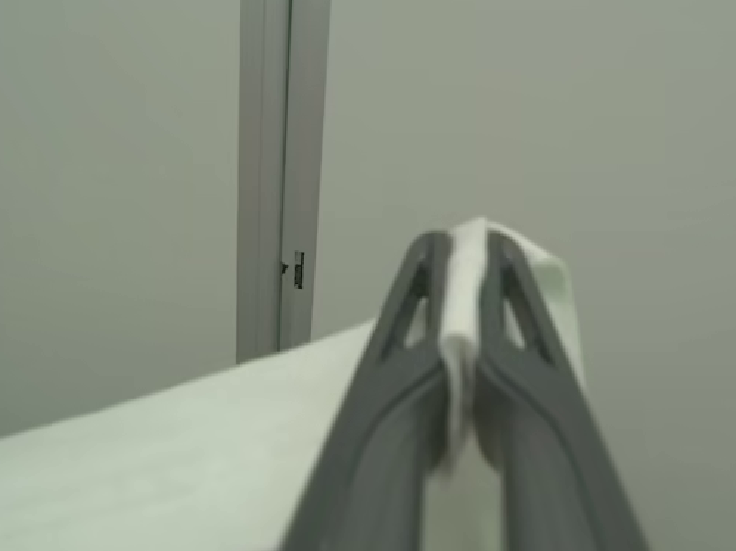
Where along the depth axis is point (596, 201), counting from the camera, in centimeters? About 56.3cm.
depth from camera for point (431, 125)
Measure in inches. About 22.5in.
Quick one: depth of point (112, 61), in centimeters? About 60.4cm.
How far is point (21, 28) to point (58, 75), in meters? About 0.046m.
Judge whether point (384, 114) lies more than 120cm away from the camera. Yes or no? No.
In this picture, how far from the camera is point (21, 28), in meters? About 0.610m.
